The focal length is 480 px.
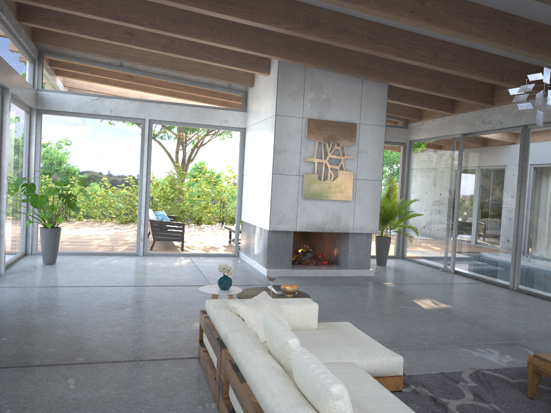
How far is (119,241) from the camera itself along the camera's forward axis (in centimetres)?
931

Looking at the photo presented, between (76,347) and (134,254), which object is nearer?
(76,347)

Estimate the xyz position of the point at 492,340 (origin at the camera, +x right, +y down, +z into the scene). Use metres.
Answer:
(2.30, 1.42, 5.06)

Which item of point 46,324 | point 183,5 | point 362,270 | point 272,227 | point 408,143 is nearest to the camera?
point 46,324

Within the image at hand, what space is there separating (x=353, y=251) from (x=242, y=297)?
4393mm

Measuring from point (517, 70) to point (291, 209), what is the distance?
4009 mm

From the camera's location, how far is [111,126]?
9.15 m

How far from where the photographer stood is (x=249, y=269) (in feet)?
28.1

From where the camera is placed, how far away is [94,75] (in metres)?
9.01

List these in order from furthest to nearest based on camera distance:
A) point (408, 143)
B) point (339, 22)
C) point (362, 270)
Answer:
point (408, 143)
point (362, 270)
point (339, 22)

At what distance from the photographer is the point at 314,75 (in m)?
8.02

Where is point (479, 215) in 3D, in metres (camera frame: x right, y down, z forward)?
(3.78, 0.16, 8.86)

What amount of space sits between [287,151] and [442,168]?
373 cm

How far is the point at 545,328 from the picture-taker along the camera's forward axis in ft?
18.6

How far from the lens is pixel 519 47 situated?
221 inches

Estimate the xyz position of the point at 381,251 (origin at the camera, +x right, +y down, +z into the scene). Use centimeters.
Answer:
(218, 93, 978)

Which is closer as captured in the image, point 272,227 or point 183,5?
point 183,5

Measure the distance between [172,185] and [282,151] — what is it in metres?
2.76

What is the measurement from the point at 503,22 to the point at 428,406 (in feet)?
14.6

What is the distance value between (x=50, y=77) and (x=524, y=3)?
7.73 m

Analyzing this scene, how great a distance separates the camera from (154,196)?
9455 millimetres

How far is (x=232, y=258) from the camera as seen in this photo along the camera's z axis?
964cm

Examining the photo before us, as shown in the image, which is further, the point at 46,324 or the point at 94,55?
the point at 94,55
